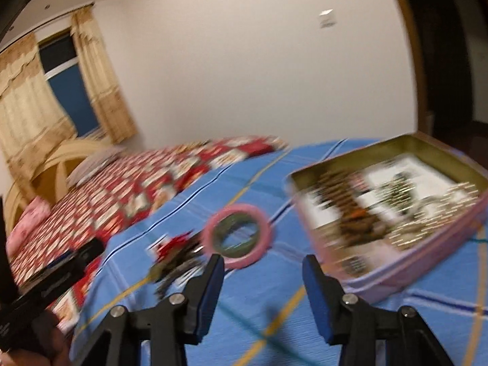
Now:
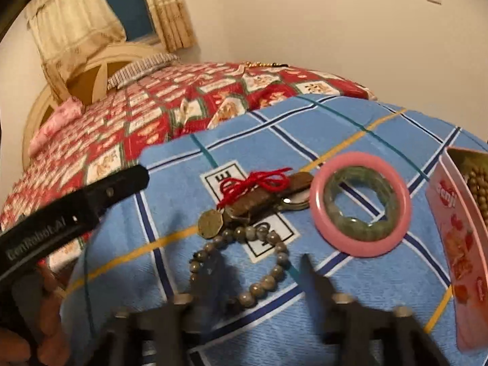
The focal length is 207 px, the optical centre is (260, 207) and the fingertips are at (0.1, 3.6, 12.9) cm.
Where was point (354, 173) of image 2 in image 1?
[233, 219]
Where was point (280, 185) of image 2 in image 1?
[187, 240]
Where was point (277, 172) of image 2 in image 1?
[187, 233]
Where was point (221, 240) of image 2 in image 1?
[164, 281]
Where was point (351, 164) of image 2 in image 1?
[228, 215]
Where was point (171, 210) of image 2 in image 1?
[130, 272]
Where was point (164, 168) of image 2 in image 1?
[124, 248]
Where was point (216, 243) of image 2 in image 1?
[163, 285]
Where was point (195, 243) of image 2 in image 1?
[150, 286]
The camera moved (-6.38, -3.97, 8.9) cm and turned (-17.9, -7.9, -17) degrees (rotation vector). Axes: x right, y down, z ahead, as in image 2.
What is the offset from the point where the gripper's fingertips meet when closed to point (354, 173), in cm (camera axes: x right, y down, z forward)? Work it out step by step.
Match in image 1: (233, 219)
Lens distortion: too large to triangulate
Depth by eye ~ 14.9 cm
Right of the camera ~ 7.4 cm
Down from the camera ~ -2.6 cm
From the fingertips = (right, down, depth) - fingertips = (7.4, -2.6, 14.9) - (0.1, 3.6, 12.9) = (7.3, -6.2, 2.0) cm
Between the fingers? no
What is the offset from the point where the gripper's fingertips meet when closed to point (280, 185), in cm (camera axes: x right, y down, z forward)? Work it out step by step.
Match in image 1: (187, 240)
Lens distortion: too large to triangulate
Depth by eye ~ 14.9 cm
Right of the camera = (x - centre x) * depth / focal length = (280 - 260) * 14.9 / 207 = 1.4 cm
Down from the camera = (y - centre y) * depth / focal length = (185 - 207) * 14.9 / 207 = -1.6 cm
From the fingertips = (right, down, depth) - fingertips = (1.4, -1.6, 14.9) - (0.1, 3.6, 12.9) = (1.3, -5.2, 2.0) cm
Between the fingers? no
